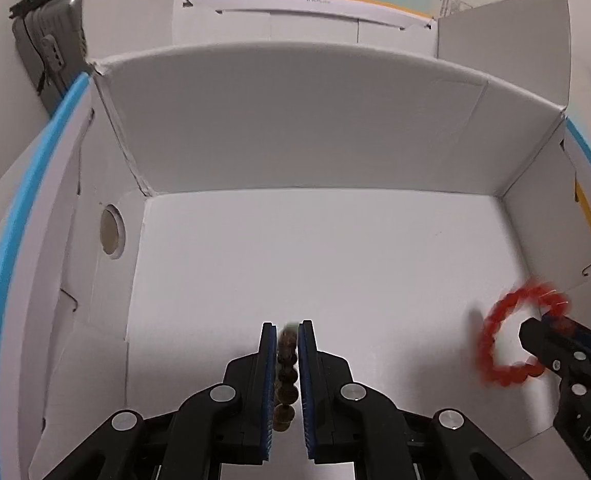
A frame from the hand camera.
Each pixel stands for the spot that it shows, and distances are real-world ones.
The direct distance between the spot at (126,449) and the spot at (434,392) works out to 19 cm.
The image puts the spot at (434,392) at a depth of 18 cm.
Between the spot at (477,348) and the spot at (28,133), the more distant from the lens is the spot at (28,133).
Between the spot at (109,479) and the spot at (141,82), the distance is 18 cm.
Of the spot at (141,82) and the spot at (109,479), the one with the larger depth is the spot at (141,82).
From the viewpoint of this photo, the spot at (126,449) is 5 cm away.
The distance between the lens and the spot at (350,453) is 6 cm.
